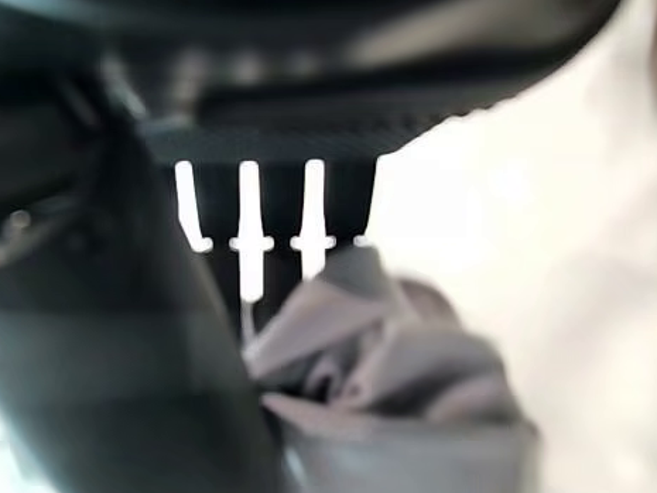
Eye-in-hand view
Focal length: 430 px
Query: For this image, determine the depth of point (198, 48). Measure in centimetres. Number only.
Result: 5.1
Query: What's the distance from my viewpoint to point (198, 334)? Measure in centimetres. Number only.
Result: 6.7
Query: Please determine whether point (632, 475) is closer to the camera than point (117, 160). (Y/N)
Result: N
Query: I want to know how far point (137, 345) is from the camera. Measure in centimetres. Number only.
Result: 6.0
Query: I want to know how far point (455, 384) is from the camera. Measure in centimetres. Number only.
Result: 10.3
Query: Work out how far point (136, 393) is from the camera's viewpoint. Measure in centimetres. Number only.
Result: 6.3
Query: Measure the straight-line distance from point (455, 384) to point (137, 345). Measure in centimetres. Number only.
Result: 7.4
